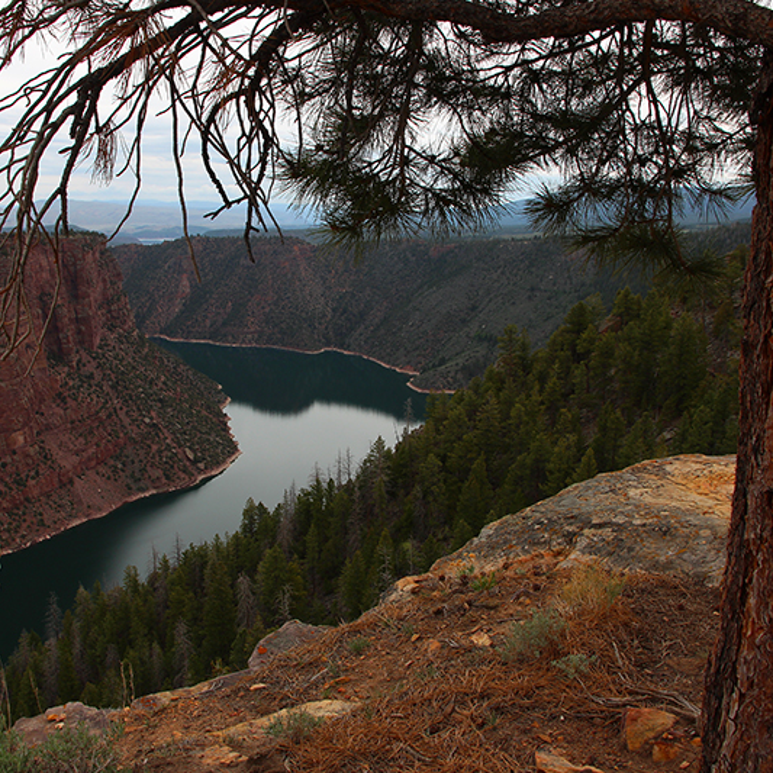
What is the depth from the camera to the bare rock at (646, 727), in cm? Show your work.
Edges: (624, 719), (677, 719)
Real size across the line of sight ~ 21.0 cm
Size in pixels = 677 - 624 = 53 px
Focal length ~ 640 px
Depth = focal length * real size / size in pixels = 640 * 21.0 / 53 = 253.6 cm
